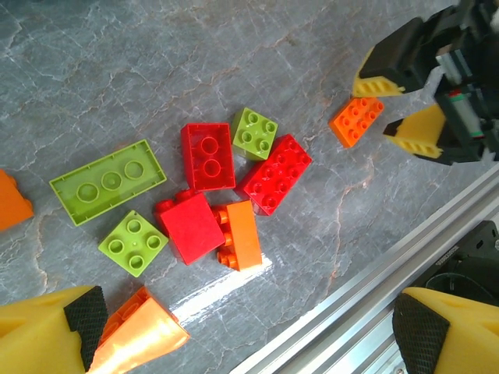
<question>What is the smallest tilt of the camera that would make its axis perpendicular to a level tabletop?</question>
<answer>~27°.</answer>
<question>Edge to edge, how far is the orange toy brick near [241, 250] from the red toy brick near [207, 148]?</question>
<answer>~1 centimetre.</answer>
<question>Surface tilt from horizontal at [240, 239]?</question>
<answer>~0°.</answer>
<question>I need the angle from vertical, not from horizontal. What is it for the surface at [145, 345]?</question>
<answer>~89°.</answer>
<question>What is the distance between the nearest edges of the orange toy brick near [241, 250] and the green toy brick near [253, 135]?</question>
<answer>~4 centimetres.</answer>
